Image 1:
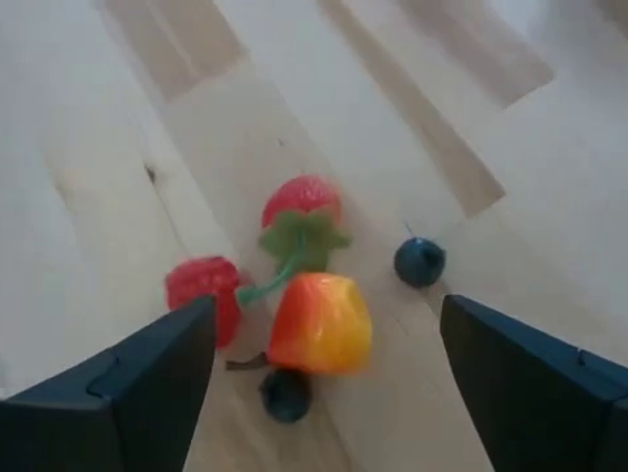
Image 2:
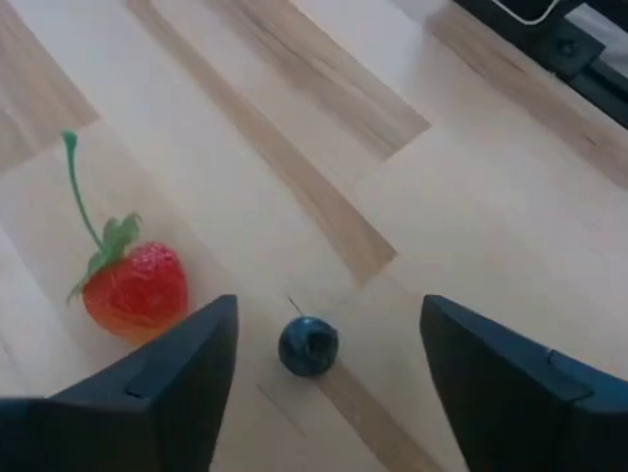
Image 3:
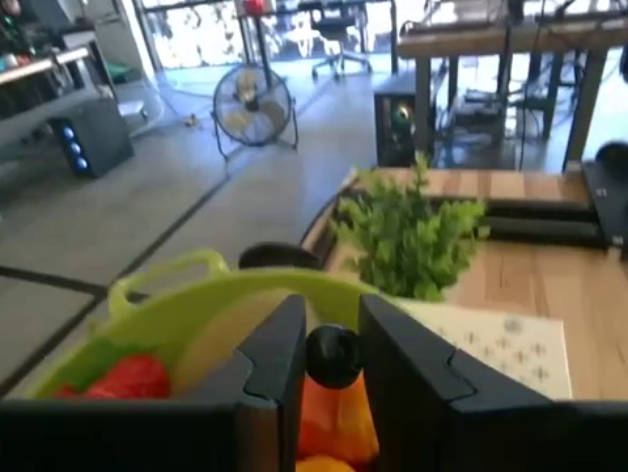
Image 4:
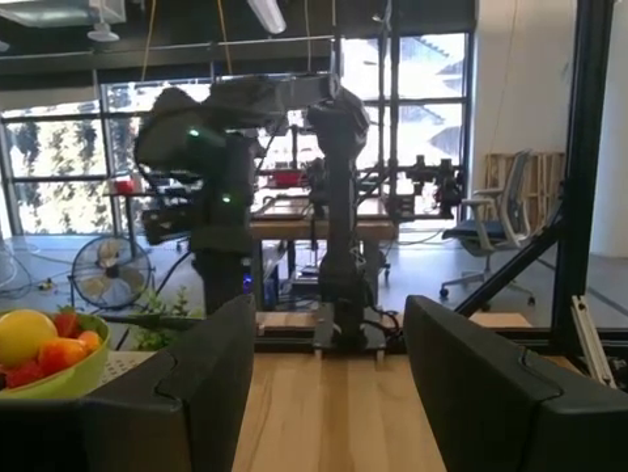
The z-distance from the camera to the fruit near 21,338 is 29.9 centimetres.
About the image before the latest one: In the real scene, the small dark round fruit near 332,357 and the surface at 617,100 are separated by 340.1 centimetres, point to point.
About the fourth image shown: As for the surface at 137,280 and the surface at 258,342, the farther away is the surface at 137,280.
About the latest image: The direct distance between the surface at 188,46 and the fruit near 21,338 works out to 476.1 centimetres.
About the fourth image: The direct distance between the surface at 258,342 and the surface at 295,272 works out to 236.5 centimetres.
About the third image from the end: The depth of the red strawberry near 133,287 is 10.2 centimetres.
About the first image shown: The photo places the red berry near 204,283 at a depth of 12.0 centimetres.
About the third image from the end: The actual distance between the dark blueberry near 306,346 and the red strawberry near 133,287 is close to 4.5 centimetres.
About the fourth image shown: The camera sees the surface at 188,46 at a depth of 443.6 centimetres.
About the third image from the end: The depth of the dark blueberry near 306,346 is 10.5 centimetres.
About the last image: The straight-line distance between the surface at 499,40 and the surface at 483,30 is 18.3 centimetres.
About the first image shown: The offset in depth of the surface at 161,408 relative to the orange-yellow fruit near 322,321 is -3.7 centimetres.
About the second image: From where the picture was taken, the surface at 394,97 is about 15.2 centimetres away.
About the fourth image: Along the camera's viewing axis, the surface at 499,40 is 410.3 centimetres out.
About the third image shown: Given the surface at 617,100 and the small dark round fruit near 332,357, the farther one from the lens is the surface at 617,100.
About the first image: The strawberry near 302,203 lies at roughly 12.6 centimetres from the camera.
